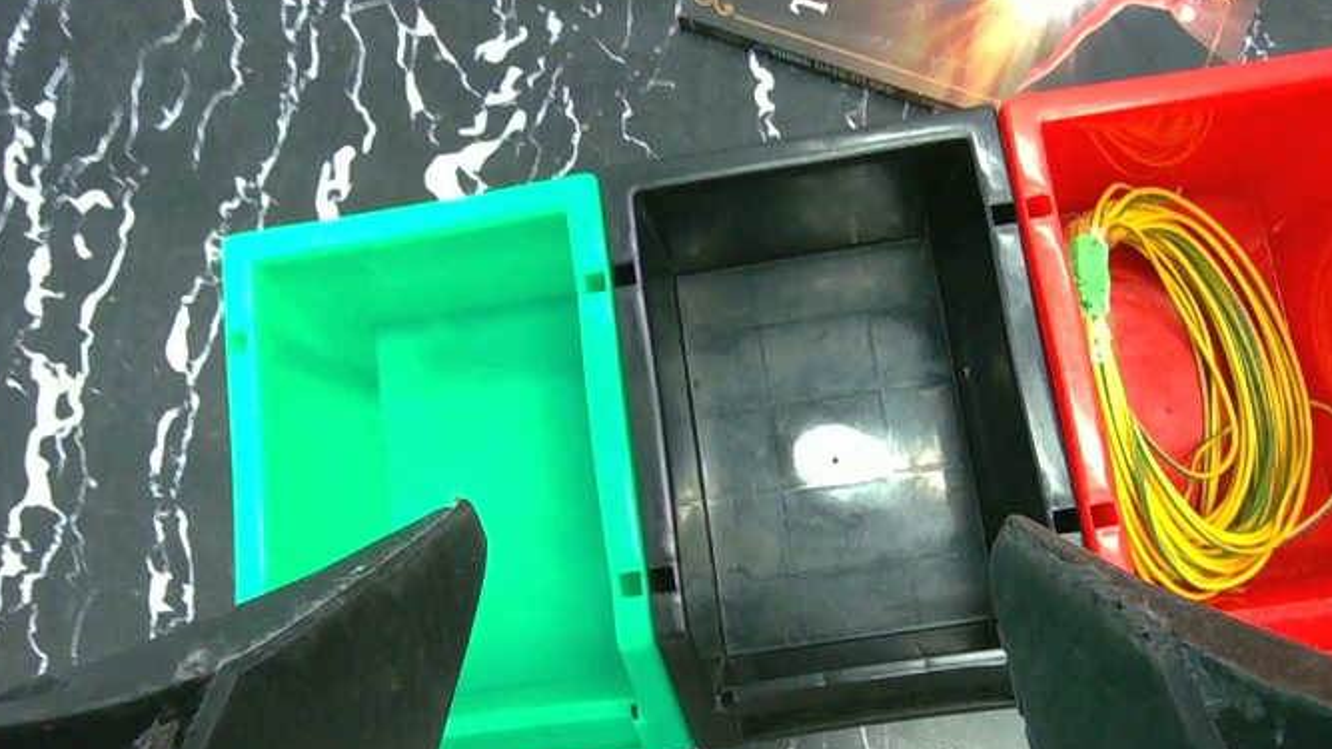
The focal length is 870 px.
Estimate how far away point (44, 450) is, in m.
0.349
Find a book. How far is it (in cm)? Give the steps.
Pixel: (949, 20)
Edges: (681, 23), (1249, 23)
Size in pixels = 1249 - 681 = 568 px
Real size ~ 21.6 cm
Depth = focal length * real size / size in pixels = 870 * 21.6 / 568 = 33.1 cm
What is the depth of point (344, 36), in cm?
36.5
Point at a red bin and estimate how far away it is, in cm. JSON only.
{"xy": [1297, 140], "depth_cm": 27.4}
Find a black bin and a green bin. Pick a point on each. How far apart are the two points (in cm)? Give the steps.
Black bin: pixel (843, 418), depth ~ 32.1 cm
Green bin: pixel (420, 320), depth ~ 33.6 cm
Difference across the image ~ 16.8 cm
Depth difference = 33.6 - 32.1 = 1.5 cm
Total distance = sqrt(difference across the image**2 + depth difference**2) = sqrt(16.8**2 + 1.5**2) = 16.9 cm
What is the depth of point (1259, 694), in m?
0.073
